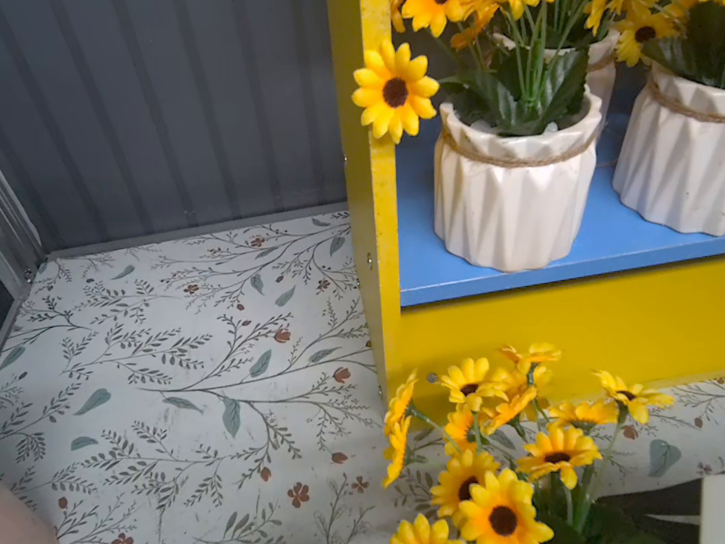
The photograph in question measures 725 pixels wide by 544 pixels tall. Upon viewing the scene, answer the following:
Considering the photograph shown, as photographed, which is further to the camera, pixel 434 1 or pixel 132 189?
pixel 132 189

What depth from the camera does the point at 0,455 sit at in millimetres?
397

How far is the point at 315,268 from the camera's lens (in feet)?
1.756

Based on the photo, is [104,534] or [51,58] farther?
[51,58]

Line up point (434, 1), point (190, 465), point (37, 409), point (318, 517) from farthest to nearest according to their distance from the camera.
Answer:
1. point (37, 409)
2. point (190, 465)
3. point (318, 517)
4. point (434, 1)

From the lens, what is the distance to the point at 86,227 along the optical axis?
0.619m

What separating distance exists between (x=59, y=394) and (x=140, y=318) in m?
0.097

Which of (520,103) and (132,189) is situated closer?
(520,103)

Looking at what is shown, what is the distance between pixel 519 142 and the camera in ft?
0.832

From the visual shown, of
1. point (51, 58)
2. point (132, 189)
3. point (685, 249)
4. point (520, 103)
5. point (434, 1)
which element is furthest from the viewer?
point (132, 189)

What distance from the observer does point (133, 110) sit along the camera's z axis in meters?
0.544

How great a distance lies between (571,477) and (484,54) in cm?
21.6

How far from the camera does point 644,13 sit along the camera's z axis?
0.330m

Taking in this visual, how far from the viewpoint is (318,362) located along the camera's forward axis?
44.4 centimetres

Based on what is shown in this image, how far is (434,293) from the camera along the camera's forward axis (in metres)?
0.302

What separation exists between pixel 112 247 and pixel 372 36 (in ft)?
1.609

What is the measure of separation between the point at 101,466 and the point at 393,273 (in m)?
0.283

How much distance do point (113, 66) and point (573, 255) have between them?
0.473 metres

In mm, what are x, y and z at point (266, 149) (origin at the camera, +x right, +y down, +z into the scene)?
(-115, -134, 597)

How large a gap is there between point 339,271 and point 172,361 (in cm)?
18.5

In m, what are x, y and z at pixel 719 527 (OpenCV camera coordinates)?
(0.121, 0.081, 0.172)

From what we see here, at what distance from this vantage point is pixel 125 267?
21.98 inches

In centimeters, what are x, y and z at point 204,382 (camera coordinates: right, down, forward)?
(-14.1, 9.2, 43.6)
